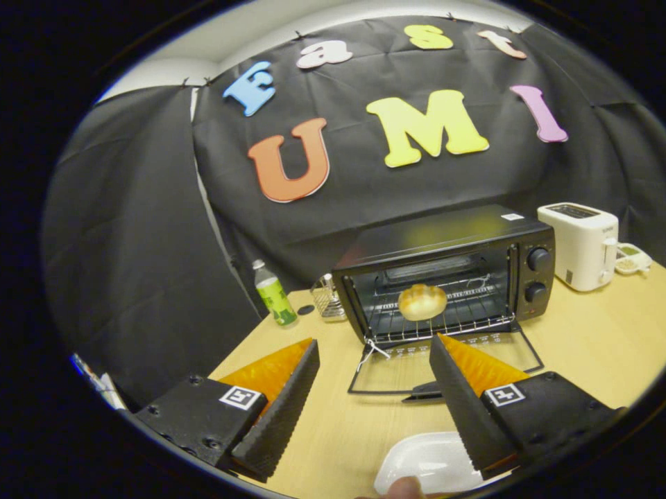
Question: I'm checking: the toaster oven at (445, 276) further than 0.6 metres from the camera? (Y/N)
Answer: N.

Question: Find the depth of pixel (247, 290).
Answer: Roughly 95.3 centimetres.

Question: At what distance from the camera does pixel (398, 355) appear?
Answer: Roughly 33.4 centimetres.

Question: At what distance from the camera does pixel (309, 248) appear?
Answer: Roughly 78.7 centimetres.

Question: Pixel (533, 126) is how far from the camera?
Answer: Roughly 41.5 centimetres.

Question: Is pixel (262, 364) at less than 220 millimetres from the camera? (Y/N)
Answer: Y.

